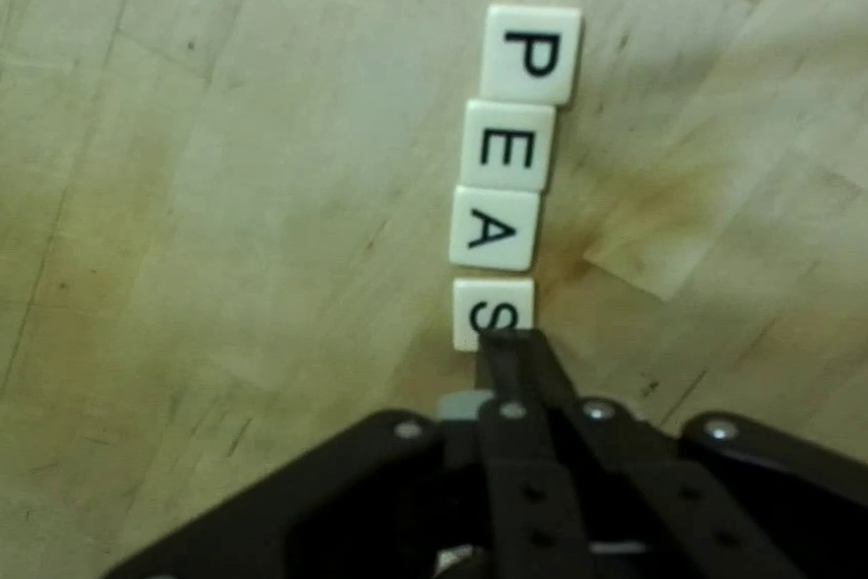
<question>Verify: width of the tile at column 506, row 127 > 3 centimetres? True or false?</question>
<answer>false</answer>
